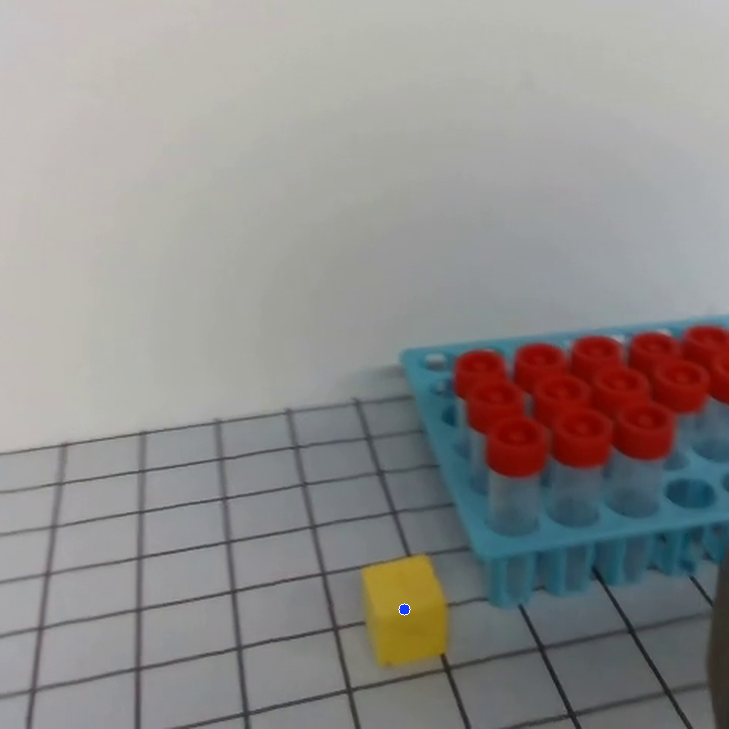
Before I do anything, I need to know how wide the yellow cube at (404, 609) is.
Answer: 43mm
